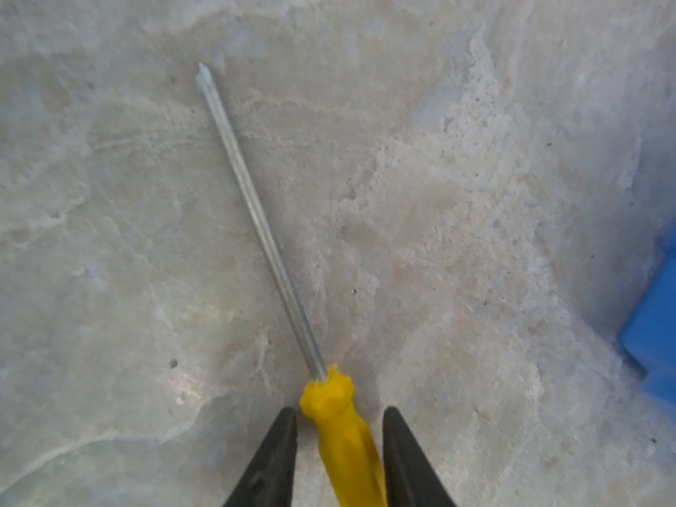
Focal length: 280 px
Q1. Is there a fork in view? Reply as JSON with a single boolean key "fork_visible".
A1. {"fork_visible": false}

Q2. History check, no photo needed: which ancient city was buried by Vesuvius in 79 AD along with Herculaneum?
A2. Pompeii was buried in that eruption.

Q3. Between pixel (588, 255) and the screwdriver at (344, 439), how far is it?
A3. roughly 4.6 inches

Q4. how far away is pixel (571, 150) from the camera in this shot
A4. roughly 4.3 inches

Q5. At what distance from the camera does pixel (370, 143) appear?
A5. roughly 3.8 inches

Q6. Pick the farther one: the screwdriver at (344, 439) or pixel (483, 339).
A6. pixel (483, 339)

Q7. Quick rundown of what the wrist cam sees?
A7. A screwdriver with a yellow handle and a thin metal shaft lies on a mottled grey-beige stone-like surface. Two dark gripper fingers are on either side of the handle at the bottom edge. Part of a blue object shows at the right edge.

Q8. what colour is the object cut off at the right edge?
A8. It's blue.

